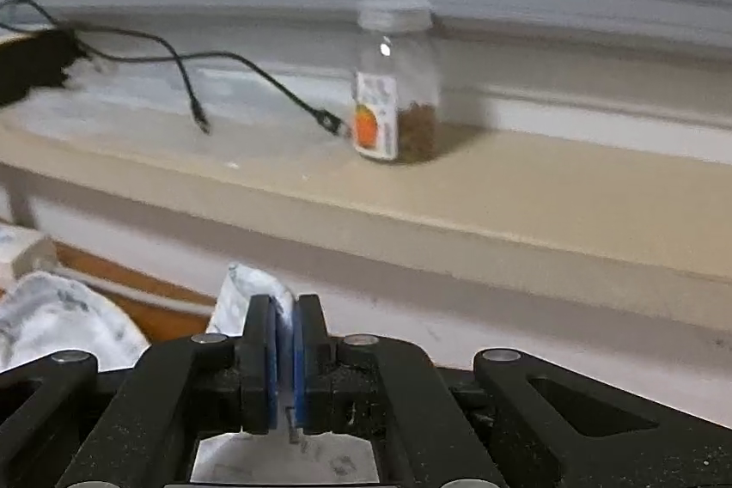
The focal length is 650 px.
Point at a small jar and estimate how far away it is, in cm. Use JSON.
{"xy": [396, 69], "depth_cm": 33.7}
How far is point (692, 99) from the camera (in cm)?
31.1
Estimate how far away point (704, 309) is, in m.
0.22
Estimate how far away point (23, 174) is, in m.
0.52
